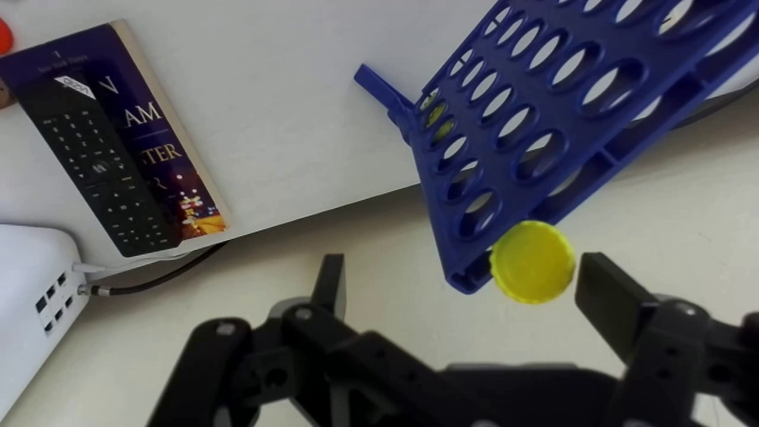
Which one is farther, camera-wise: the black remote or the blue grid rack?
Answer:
The black remote.
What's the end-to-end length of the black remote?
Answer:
Around 15.5 centimeters.
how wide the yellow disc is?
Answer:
Around 3.0 centimeters.
